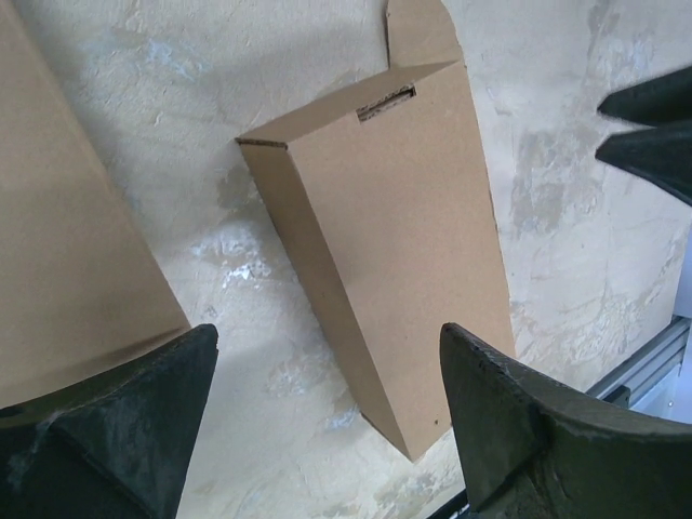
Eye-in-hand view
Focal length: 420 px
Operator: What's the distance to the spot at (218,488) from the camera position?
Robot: 22.0 centimeters.
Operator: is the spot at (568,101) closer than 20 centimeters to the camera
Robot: No.
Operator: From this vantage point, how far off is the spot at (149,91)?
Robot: 15.9 centimeters.
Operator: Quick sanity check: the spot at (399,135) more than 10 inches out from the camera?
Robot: No.
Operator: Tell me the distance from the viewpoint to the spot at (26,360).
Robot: 12.8 centimeters.
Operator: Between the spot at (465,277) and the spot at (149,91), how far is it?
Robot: 16.3 centimeters.
